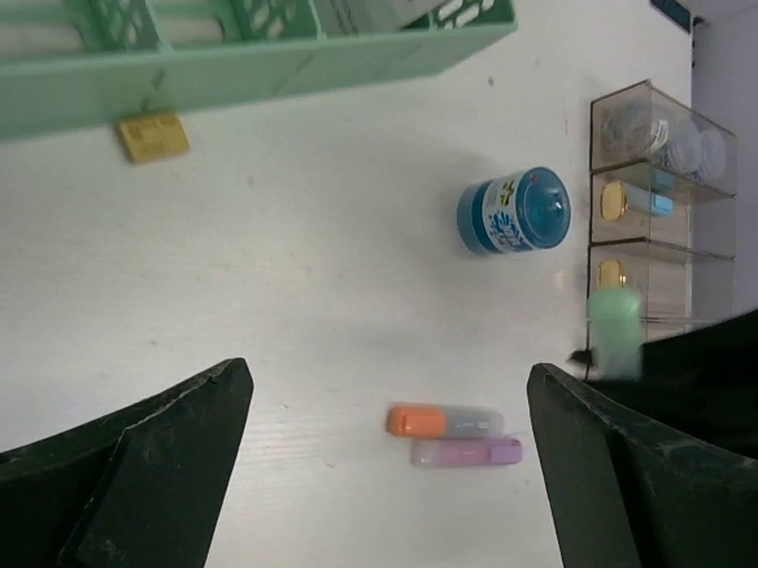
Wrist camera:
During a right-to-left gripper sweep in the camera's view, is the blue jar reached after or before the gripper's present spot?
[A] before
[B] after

A

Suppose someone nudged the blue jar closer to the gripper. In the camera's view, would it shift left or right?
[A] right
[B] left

B

